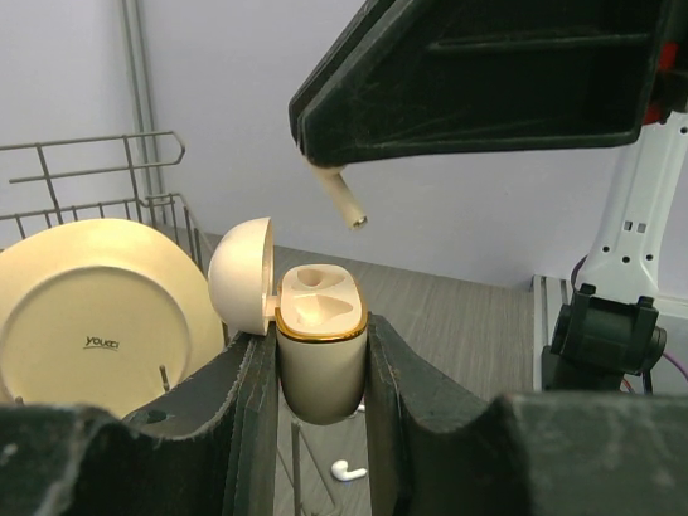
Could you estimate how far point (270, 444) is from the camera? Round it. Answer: 11 centimetres.
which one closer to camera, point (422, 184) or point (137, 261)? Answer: Point (137, 261).
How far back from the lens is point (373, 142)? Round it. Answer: 12 centimetres.
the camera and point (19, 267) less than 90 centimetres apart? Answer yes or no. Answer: Yes.
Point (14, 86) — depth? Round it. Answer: 68 centimetres.
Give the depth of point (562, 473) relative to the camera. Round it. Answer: 3 centimetres.
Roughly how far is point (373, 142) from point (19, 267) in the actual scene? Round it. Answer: 34 centimetres.
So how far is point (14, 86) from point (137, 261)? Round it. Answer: 49 centimetres.
